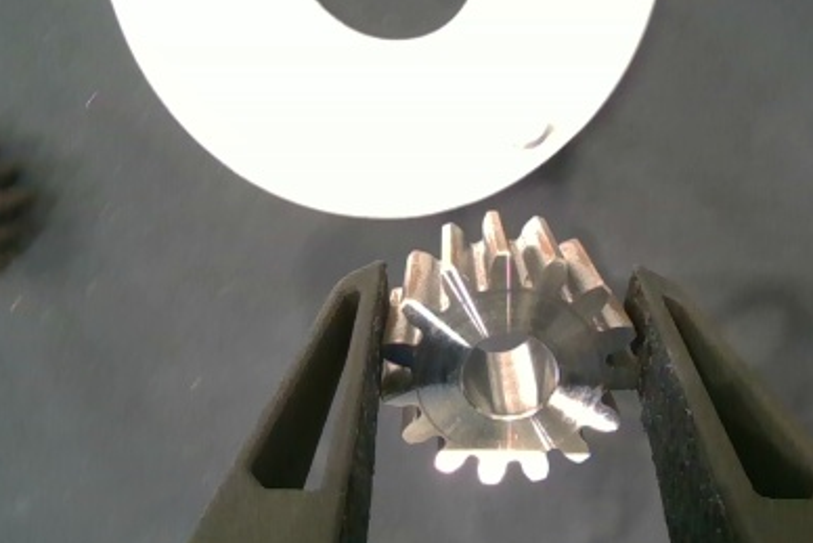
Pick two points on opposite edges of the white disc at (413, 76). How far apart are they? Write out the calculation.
True size ≈ 12.2 cm
Edge pixels: (145, 76), (623, 76)
Size in the image = 623 − 145 = 478 px
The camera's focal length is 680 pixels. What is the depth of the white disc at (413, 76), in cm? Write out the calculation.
Depth = focal length × true size / size in the image = 680 × 12.2 / 478 = 17.4 cm
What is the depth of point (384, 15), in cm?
17.4
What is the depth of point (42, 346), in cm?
19.5
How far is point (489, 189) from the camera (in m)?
0.18
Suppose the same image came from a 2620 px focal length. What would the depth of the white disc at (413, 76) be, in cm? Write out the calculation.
Depth = focal length × true size / size in the image = 2620 × 12.2 / 478 = 66.9 cm
